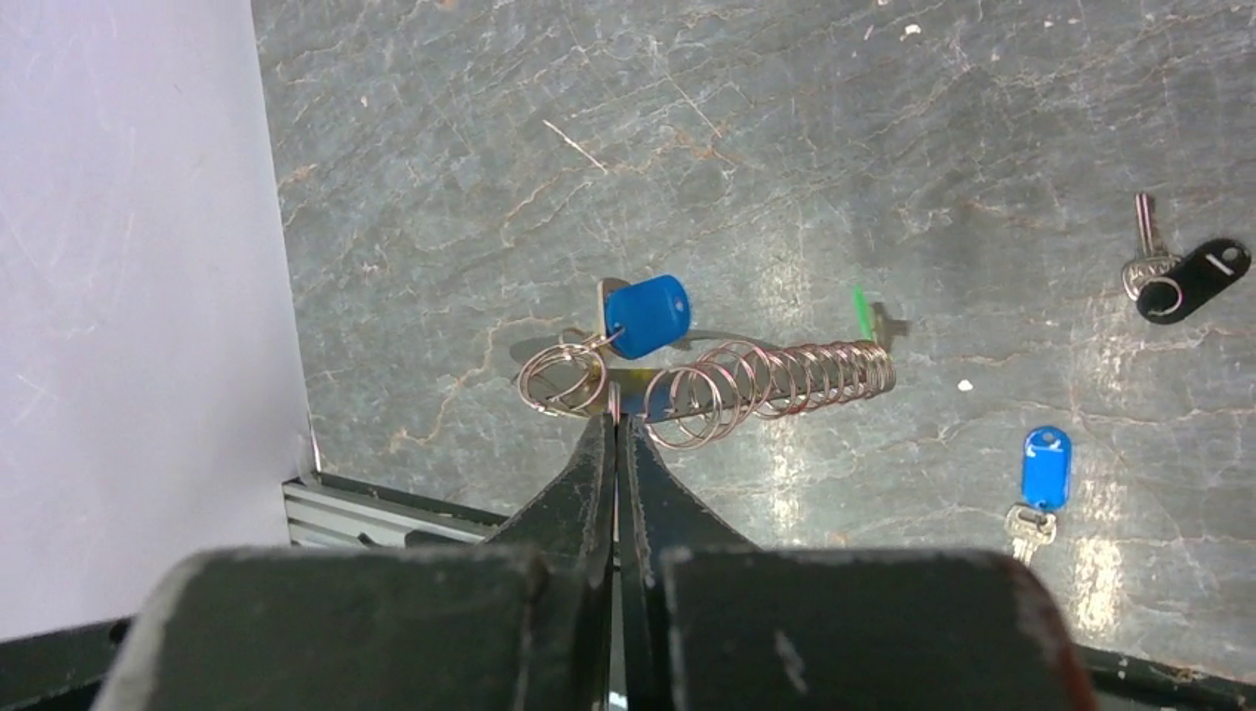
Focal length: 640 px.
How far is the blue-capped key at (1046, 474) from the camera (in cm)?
37.3
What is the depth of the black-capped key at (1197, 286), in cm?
30.0
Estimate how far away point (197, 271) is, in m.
0.657
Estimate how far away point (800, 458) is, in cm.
43.1
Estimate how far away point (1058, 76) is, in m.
0.324
